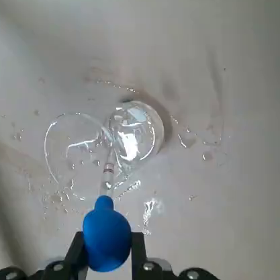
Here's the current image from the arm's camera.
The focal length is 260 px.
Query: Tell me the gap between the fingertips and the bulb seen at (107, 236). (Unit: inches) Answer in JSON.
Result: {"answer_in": 0.9}
